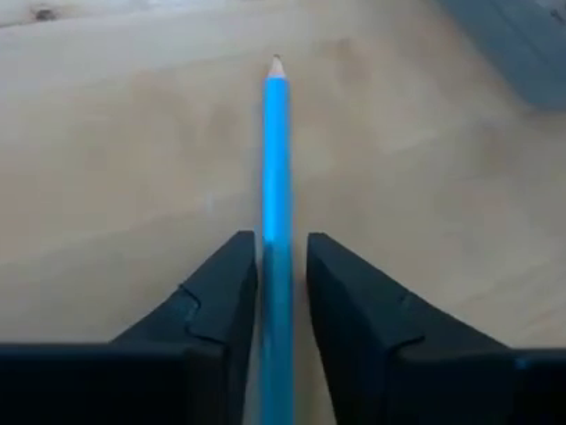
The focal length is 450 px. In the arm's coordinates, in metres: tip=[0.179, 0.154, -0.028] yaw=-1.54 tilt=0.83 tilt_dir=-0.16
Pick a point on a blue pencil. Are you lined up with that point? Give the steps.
Blue pencil: at (275, 110)
Going straight down, the gripper lands at: (284, 257)
Offset right in the image ≈ -0.009 m
Offset up in the image ≈ 0.023 m
Image right, in the arm's axes = (cos(yaw), sin(yaw)) = (cos(-1.54), sin(-1.54)) = (0.031, -1.000)
Image up, in the arm's axes = (-sin(yaw), cos(yaw)) = (1.000, 0.031)
Move = offset right × image right + offset up × image up = -0.009 × (0.031, -1.000) + 0.023 × (1.000, 0.031) = (0.023, 0.010) m
Goal = tip + move = (0.179, 0.154) + (0.023, 0.010) = (0.202, 0.164) m
Distance to move = √(0.023² + 0.010²) = 0.025 m
Lined up (within 0.02 m)? 0.025 ≥ 0.02, so no
